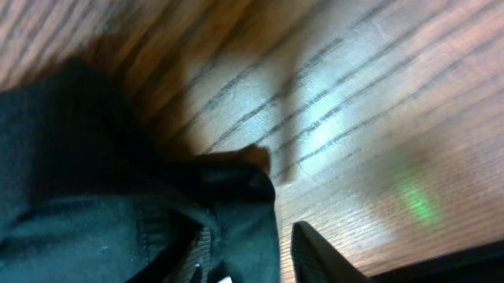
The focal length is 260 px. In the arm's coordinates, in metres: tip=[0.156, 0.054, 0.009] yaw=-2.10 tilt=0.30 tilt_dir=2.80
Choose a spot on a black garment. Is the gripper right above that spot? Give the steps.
Black garment: at (116, 216)
Going straight down, the gripper lands at: (248, 213)
Gap right in the picture ≈ -0.050 m
Gap up in the picture ≈ 0.003 m
Picture right, in the arm's axes = (cos(yaw), sin(yaw)) = (cos(-2.10), sin(-2.10)) = (-0.505, -0.863)
Picture up, in the arm's axes = (-sin(yaw), cos(yaw)) = (0.863, -0.505)
Move = gap right × picture right + gap up × picture up = -0.050 × (-0.505, -0.863) + 0.003 × (0.863, -0.505) = (0.028, 0.042) m
Goal = tip + move = (0.156, 0.054) + (0.028, 0.042) = (0.184, 0.096) m
Length of the move = √(0.028² + 0.042²) = 0.050 m
Lined up (within 0.02 m)? 0.050 ≥ 0.02, so no
